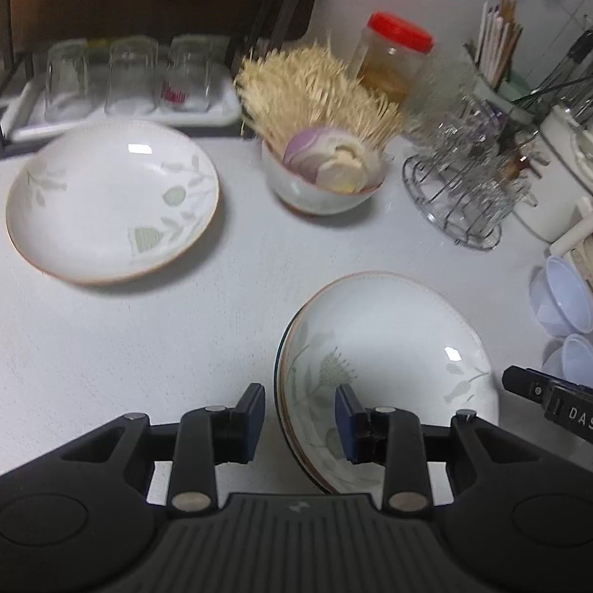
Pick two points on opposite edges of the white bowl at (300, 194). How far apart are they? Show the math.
Physical size ≈ 8.9 cm
Opposite edges: (264, 169), (357, 204)
Apparent size = √((357 − 264)² + (204 − 169)²) = 99 px
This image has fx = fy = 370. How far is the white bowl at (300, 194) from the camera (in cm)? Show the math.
Distance from the camera = focal length × physical size ÷ apparent size = 370 × 8.9 ÷ 99 = 33.3 cm
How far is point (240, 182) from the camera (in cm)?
35.1
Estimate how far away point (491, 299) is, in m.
0.400
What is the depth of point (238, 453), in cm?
10.2
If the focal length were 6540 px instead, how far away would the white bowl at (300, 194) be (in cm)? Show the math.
Distance from the camera = focal length × physical size ÷ apparent size = 6540 × 8.9 ÷ 99 = 587.9 cm
